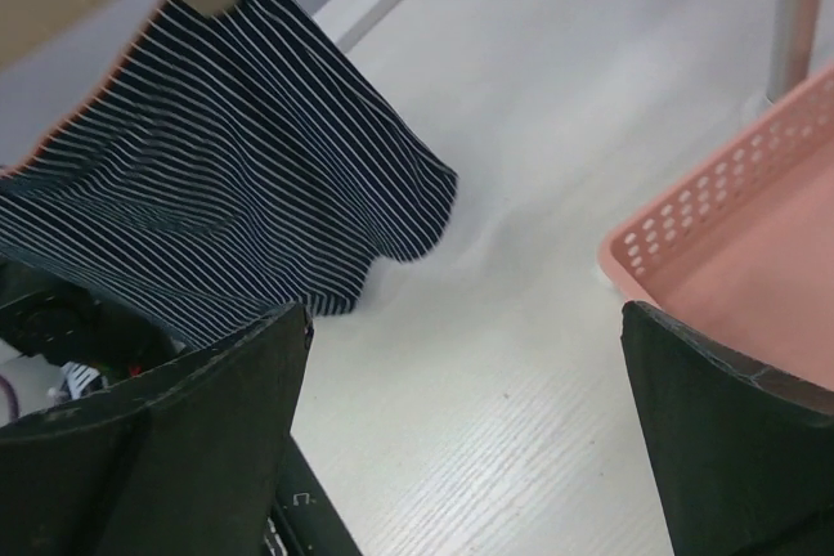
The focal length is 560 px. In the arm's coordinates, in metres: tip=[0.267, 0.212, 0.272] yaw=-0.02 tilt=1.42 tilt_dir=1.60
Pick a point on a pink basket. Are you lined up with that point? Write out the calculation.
Pink basket: at (825, 250)
Going straight down, the gripper lands at: (599, 465)
Error right in the picture: about 0.168 m
Error up in the picture: about 0.128 m
Picture right, in the arm's axes = (cos(yaw), sin(yaw)) = (cos(-0.02), sin(-0.02)) = (1.000, -0.020)
Picture up, in the arm's axes = (-sin(yaw), cos(yaw)) = (0.020, 1.000)
Move = error right * picture right + error up * picture up = 0.168 * (1.000, -0.020) + 0.128 * (0.020, 1.000) = (0.171, 0.125) m
New position = tip + move = (0.267, 0.212) + (0.171, 0.125) = (0.438, 0.337) m
Distance to move = sqrt(0.171^2 + 0.125^2) = 0.212 m
Lined up (within 0.02 m)? 0.212 >= 0.02, so no
